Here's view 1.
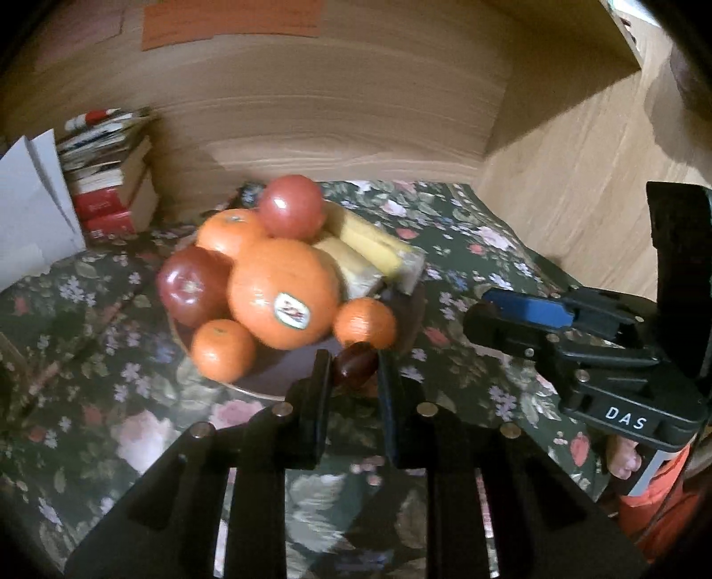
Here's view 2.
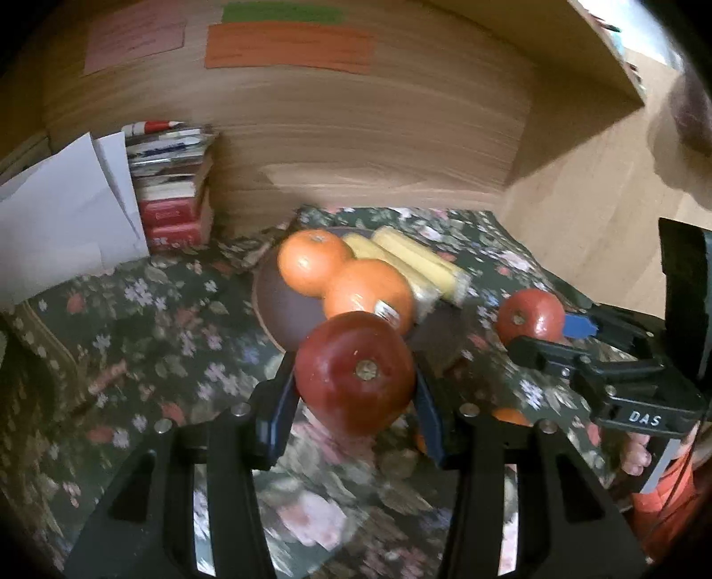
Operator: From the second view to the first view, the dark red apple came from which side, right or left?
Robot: right
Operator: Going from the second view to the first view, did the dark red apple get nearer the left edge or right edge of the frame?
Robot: left edge
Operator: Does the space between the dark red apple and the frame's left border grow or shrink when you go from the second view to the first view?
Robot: shrink
